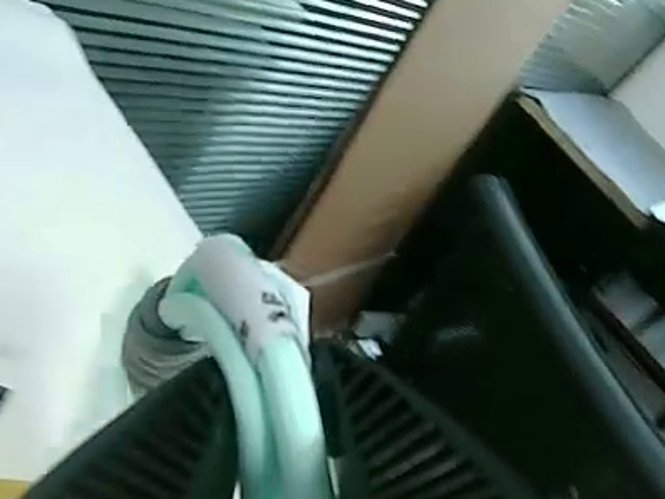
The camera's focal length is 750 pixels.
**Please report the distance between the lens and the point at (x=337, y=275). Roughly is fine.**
1.5 meters

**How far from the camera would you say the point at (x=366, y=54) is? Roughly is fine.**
1.1 meters

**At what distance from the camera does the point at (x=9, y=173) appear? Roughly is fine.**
0.6 meters

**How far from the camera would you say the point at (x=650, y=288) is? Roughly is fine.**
1.3 meters

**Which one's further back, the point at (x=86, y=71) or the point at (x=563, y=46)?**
the point at (x=563, y=46)

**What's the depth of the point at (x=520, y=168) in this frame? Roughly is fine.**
1.5 meters

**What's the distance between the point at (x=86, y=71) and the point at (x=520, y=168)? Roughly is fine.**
1.0 meters

